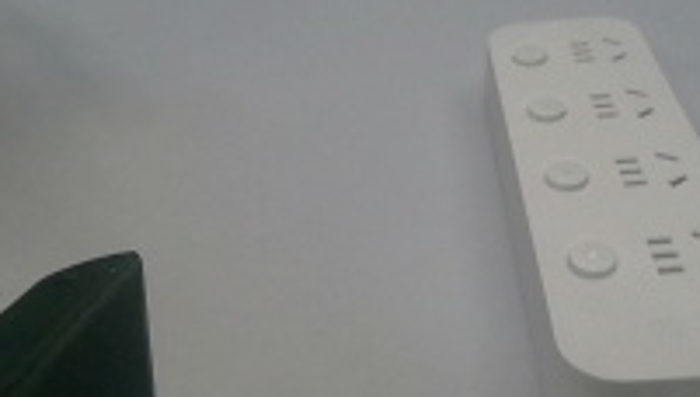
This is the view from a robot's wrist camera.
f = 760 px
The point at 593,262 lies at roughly 22 cm from the camera.
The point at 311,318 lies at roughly 26 cm from the camera.
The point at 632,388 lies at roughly 19 cm from the camera.
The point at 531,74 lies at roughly 31 cm from the camera.
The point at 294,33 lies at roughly 43 cm from the camera.
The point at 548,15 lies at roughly 42 cm from the camera.
